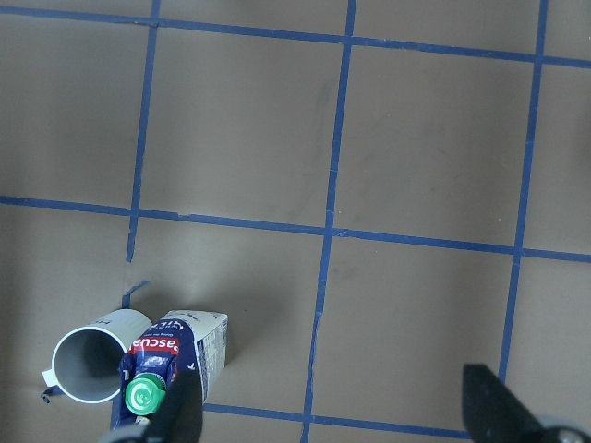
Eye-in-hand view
Input: what depth is point (291, 180) at
Output: roughly 53 cm
Input: distance from camera to point (494, 304)?
Output: roughly 53 cm
Input: Quick one: depth of point (228, 334)?
Output: roughly 54 cm
Input: Could you estimate how far point (427, 418) is from the camera?
Output: roughly 54 cm
Input: Distance from point (228, 334) to point (440, 81)?
Output: roughly 41 cm
Input: Would you say point (278, 158) lies more than 20 cm from where the camera is?
Output: yes
